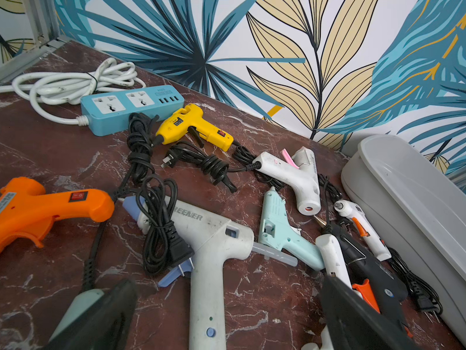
A pointer held at the white glue gun at (348, 209) should indicate the orange gun at (24, 214). Which way in the image does it aim horizontally, left or right?
Left.
Numbering them 1 and 2 from the left in this photo, which gets number 1, the big off-white glue gun at (220, 239) or the orange gun at (24, 214)?
The orange gun.
Would it be incorrect to say the white glue gun at (348, 209) sits farther from the lens than the big off-white glue gun at (220, 239)?
No.
With only the camera's flash as light, would the big off-white glue gun at (220, 239) receive more flash light than the white glue gun at (348, 209)?
Yes.
